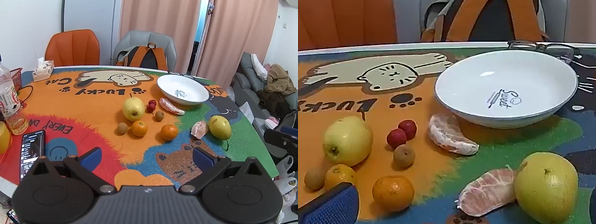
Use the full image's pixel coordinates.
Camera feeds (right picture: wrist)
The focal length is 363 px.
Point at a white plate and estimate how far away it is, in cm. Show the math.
Position in the image: (461, 80)
Opposite edges: (434, 89), (576, 89)
Size in pixels = 576 - 434 = 142 px
Physical size ≈ 20.2 cm
Depth = focal length * physical size / size in pixels = 363 * 20.2 / 142 = 51.6 cm
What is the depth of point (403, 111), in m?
0.55
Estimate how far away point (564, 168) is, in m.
0.33
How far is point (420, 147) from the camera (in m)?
0.47
